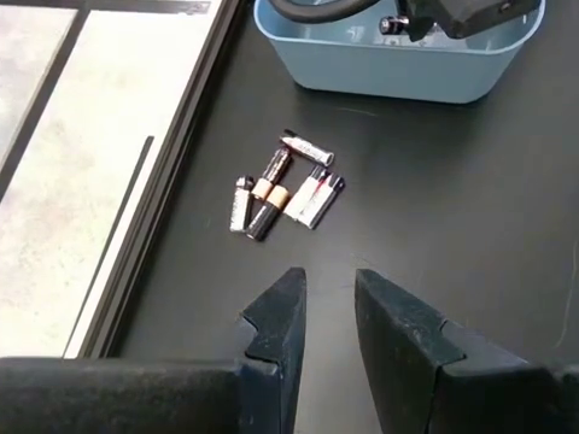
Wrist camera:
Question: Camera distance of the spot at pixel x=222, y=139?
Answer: About 37.5 cm.

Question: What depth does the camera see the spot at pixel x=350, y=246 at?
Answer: About 31.5 cm.

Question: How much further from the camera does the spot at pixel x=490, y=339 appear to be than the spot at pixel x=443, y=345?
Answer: About 20.8 cm.

